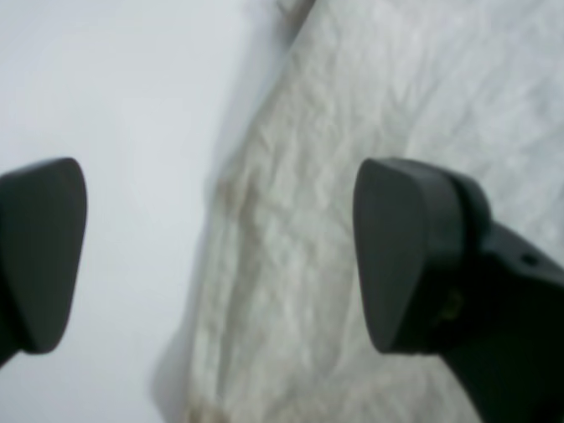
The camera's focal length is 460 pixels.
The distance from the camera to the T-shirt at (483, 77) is 30.1 cm.
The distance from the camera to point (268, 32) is 30.8 cm.
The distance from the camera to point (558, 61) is 30.2 cm.
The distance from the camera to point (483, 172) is 29.0 cm.
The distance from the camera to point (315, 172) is 29.0 cm.
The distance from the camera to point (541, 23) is 30.7 cm.
